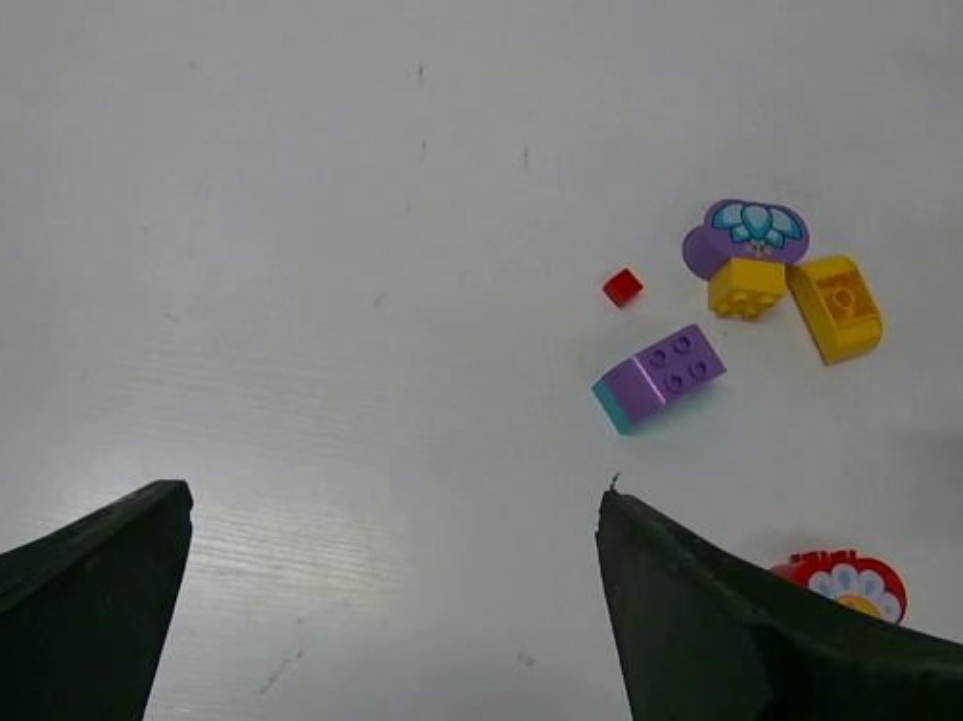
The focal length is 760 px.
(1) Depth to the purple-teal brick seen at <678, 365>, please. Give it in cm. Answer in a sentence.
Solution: The camera sees the purple-teal brick seen at <678, 365> at a depth of 39.5 cm.
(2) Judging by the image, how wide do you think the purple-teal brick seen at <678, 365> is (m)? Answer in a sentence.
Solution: To grasp the purple-teal brick seen at <678, 365>, the gripper must open about 0.031 m.
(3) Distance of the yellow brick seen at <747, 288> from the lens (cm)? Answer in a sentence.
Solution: In this image, the depth of the yellow brick seen at <747, 288> is roughly 41.9 cm.
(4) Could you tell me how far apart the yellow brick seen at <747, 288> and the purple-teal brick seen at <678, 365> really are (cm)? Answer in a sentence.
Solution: Taking depth into account, the yellow brick seen at <747, 288> and the purple-teal brick seen at <678, 365> are 6.9 cm apart.
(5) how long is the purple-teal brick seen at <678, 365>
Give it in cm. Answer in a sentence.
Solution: The longest side of the purple-teal brick seen at <678, 365> is approximately 5.8 cm.
